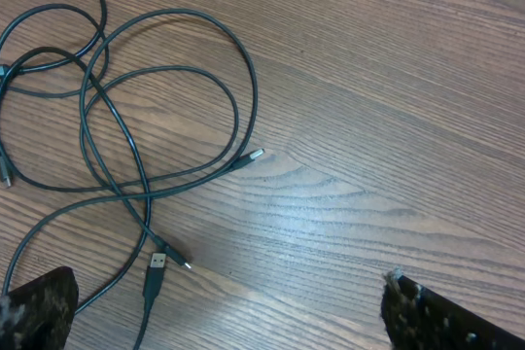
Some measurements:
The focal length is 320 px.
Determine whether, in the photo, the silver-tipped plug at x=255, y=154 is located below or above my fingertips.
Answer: Above
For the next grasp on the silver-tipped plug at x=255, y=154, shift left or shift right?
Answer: Right
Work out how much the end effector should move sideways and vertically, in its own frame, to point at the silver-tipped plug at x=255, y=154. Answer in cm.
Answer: Right by 2.1 centimetres and down by 4.0 centimetres
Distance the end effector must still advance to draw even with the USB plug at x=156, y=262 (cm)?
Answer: Approximately 13.7 centimetres
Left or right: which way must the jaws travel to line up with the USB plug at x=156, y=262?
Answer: Left
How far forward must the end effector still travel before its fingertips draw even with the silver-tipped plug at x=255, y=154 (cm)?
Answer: Approximately 20.5 centimetres
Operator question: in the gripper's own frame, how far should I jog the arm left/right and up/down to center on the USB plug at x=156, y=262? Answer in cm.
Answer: Left by 6.5 centimetres and down by 11.2 centimetres
